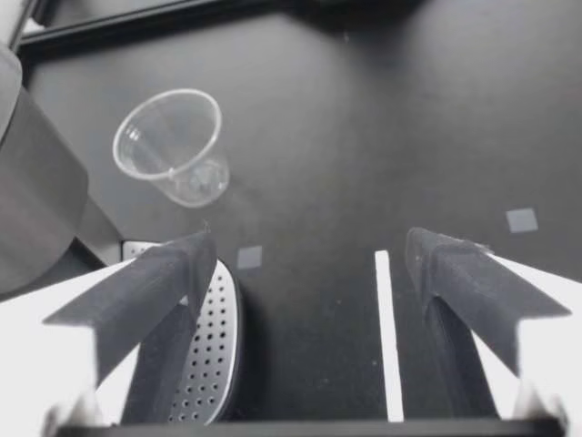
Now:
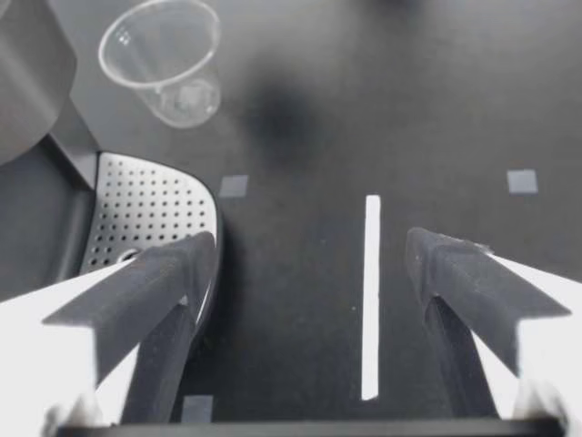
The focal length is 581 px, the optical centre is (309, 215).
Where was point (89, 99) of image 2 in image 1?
[110, 191]
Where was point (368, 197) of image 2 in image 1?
[377, 253]
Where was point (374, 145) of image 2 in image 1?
[376, 202]
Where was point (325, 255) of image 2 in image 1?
[341, 314]
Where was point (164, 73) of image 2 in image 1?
[175, 159]
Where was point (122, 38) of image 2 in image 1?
[132, 135]
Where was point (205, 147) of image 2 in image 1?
[219, 224]
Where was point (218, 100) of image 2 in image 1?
[227, 176]
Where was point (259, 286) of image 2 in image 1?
[283, 351]
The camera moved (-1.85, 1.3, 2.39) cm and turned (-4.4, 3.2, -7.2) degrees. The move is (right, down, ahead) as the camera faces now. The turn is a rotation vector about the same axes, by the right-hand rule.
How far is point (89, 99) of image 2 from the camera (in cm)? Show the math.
In image 1: (110, 191)
Lens distortion: small
Corrected for the turn = (110, 191) rotated by (4.4, -3.2, 7.2) degrees = (79, 118)
Disparity in y = 118 - 99 = 19 px
Pixels from centre = 118 - 215 = -97 px
Depth = (focal length * move down - pixels from centre * move ahead) / disparity = (581 * 1.3 - (-97) * 2.39) / 19 = (755.3 - (-231.83)) / 19 = 987.13 / 19 = 52.0 cm
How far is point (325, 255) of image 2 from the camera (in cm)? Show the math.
In image 1: (341, 314)
Lens distortion: small
Corrected for the turn = (341, 314) rotated by (4.4, -3.2, 7.2) degrees = (299, 270)
Disparity in x = 299 - 325 = -26 px
Pixels from centre = 299 - 309 = -10 px
Depth = (focal length * move right - pixels from centre * move ahead) / disparity = (581 * (-1.85) - (-10) * 2.39) / (-26) = (-1074.85 - (-23.9)) / (-26) = -1050.95 / (-26) = 40.4 cm
